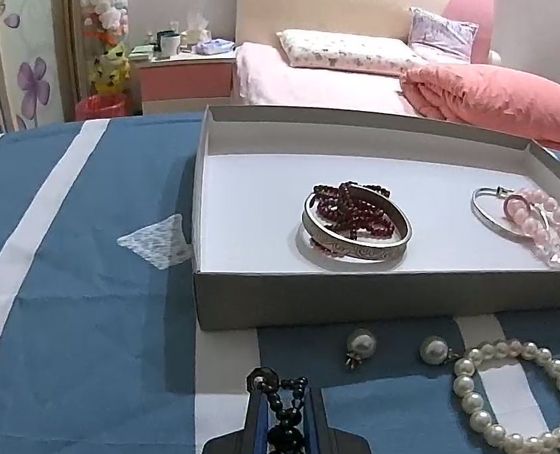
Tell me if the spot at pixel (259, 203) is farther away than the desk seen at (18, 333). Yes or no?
Yes
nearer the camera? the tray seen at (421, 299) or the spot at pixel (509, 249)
The tray seen at (421, 299)
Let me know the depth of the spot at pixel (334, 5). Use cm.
193.2 cm
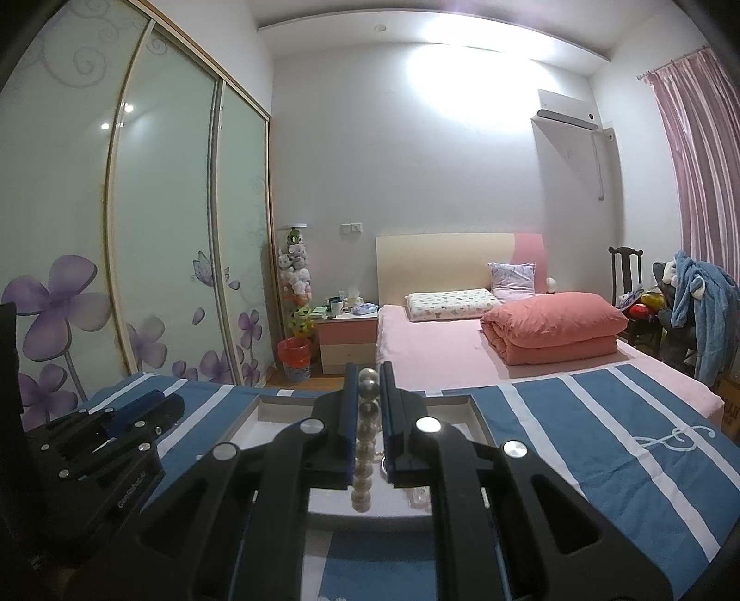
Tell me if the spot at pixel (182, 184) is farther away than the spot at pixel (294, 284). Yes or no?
No
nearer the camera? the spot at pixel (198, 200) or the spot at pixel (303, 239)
The spot at pixel (198, 200)
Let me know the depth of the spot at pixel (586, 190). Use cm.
202.0 cm
